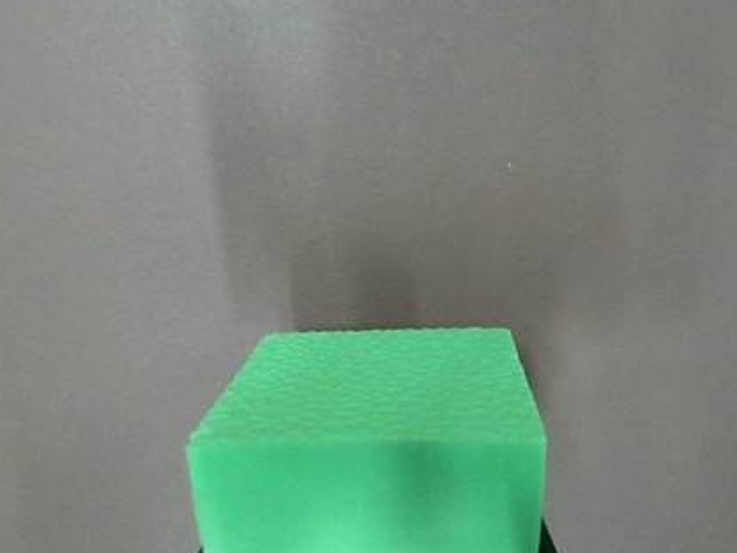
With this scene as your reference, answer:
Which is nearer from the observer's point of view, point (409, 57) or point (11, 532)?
point (409, 57)

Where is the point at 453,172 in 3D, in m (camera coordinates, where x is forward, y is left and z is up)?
(0.177, -0.022, 0.027)

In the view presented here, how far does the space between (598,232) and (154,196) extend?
11.8 cm

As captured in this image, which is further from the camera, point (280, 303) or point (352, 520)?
point (280, 303)

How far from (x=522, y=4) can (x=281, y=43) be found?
0.199 feet

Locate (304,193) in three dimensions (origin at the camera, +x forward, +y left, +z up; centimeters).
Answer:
(18.2, 1.6, 2.2)

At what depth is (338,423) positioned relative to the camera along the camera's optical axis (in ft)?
0.365

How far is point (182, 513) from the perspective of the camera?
0.668ft

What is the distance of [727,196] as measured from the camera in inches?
6.74

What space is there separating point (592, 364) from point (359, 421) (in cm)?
9.7

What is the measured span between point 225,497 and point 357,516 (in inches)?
0.83

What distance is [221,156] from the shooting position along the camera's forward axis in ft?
0.597

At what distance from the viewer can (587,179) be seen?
0.571ft

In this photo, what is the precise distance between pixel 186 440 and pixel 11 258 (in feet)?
0.224

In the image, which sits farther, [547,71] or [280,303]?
[280,303]

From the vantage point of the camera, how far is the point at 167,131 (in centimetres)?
18.2

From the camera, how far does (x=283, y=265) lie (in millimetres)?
187

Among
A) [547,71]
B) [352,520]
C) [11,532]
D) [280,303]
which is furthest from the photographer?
[11,532]

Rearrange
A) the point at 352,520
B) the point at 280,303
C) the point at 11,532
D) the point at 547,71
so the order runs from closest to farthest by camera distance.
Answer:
the point at 352,520, the point at 547,71, the point at 280,303, the point at 11,532

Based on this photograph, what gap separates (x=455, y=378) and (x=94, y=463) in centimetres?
12.5

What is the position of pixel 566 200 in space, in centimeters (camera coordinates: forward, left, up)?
(17.6, -5.2, 2.0)

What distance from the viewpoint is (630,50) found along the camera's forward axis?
0.543 feet

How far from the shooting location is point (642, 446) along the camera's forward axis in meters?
0.189
